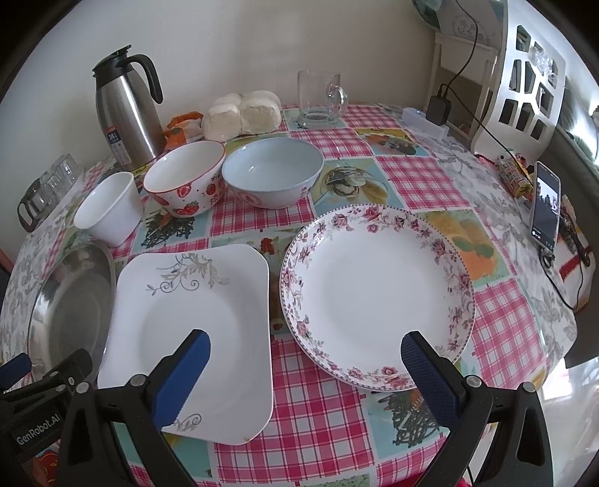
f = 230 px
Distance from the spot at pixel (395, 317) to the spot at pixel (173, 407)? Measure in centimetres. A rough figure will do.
Roughly 18 centimetres in a straight line.
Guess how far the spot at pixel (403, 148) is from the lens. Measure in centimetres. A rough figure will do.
Maybe 35 centimetres.
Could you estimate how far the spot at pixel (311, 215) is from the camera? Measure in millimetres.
Roughly 262 millimetres from the viewpoint.
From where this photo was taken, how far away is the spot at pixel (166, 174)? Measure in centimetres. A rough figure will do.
Around 26 centimetres.
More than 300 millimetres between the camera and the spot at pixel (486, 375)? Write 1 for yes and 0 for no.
0
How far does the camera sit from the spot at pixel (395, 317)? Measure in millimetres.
Maybe 193 millimetres.
